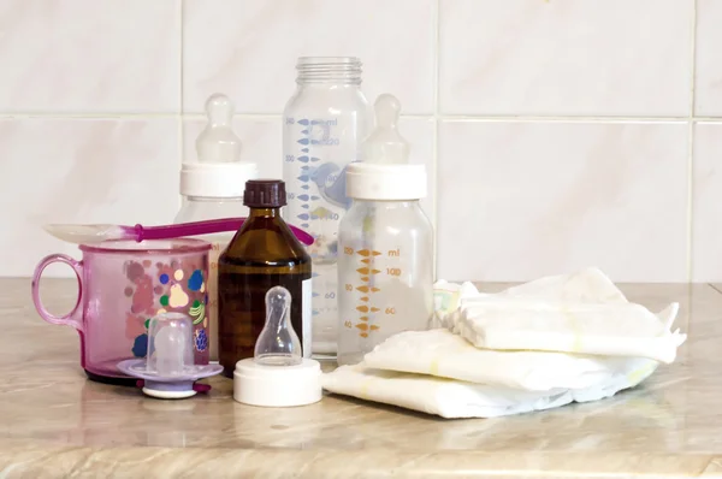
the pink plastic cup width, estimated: 8 cm
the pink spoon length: 14 cm
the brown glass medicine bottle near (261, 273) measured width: 5 cm
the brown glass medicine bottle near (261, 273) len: 11 cm
